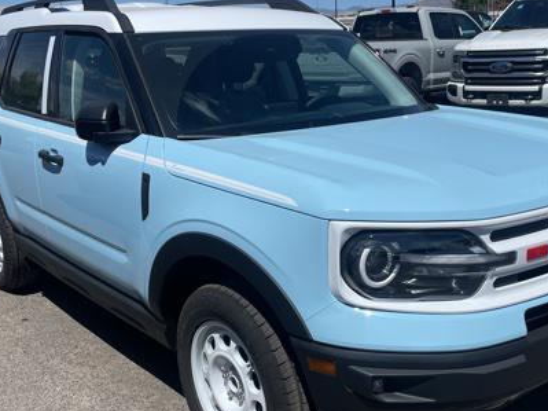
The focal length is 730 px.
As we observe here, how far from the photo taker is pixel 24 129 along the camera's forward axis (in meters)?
4.44

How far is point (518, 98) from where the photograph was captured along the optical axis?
418 inches

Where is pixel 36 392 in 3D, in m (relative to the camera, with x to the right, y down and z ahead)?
(-1.26, 0.99, 3.88)

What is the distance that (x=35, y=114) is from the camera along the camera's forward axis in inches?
173

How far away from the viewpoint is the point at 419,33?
45.2 feet

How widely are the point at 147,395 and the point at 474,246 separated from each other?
2087mm

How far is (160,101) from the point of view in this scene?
3359 mm

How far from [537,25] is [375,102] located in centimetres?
893

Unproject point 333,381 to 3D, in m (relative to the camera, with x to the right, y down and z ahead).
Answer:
(0.20, 0.59, 2.40)

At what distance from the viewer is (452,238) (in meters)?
2.38

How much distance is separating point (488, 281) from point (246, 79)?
1768 millimetres

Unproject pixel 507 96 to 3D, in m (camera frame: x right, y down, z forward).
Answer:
(3.46, -1.61, 10.73)

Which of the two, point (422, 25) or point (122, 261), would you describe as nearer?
point (122, 261)

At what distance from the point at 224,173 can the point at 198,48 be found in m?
1.05

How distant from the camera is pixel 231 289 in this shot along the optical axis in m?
2.84

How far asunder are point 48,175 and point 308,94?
1515 mm

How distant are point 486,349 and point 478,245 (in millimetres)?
344

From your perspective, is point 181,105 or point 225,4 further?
point 225,4

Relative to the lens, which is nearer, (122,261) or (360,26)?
(122,261)

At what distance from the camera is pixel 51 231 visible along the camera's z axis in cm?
424

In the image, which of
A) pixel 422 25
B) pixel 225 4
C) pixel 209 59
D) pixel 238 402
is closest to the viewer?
pixel 238 402

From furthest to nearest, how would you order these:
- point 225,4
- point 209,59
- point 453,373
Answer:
point 225,4 → point 209,59 → point 453,373

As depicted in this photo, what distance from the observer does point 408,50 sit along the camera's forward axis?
13407 millimetres
